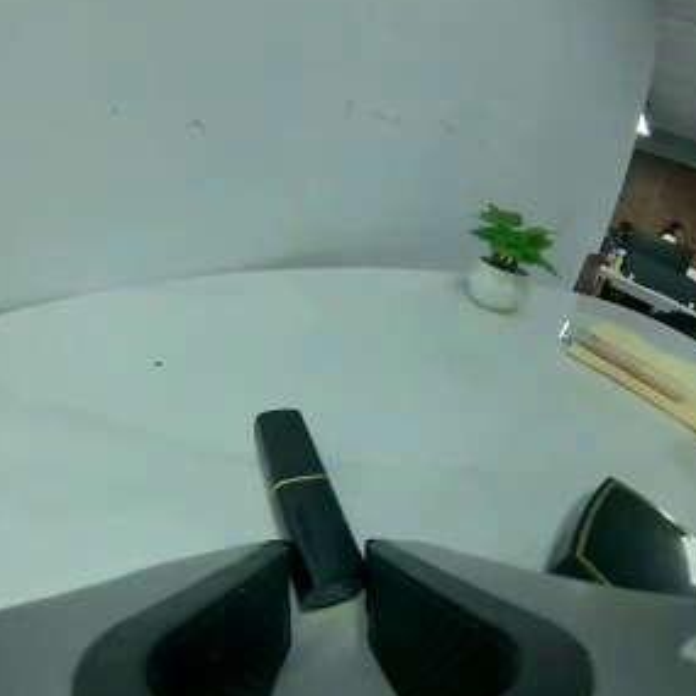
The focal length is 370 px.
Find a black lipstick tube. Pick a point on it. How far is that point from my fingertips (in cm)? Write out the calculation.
Where the fingertips would meet: at (358, 537), depth: about 11.0 cm
Black lipstick tube: at (301, 489), depth: about 12.7 cm
Ahead = object depth - fingertip depth = 12.7 - 11.0 = 1.7 cm
Right of the fingertips: about -1.9 cm
Down from the fingertips: about -1.0 cm
Straight-line distance = sqrt(ahead^2 + right^2 + down^2) = sqrt(1.7^2 + (-1.9)^2 + (-1.0)^2) = 2.7 cm
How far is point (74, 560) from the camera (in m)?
0.099
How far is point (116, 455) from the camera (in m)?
0.139
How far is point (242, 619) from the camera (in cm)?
8.5
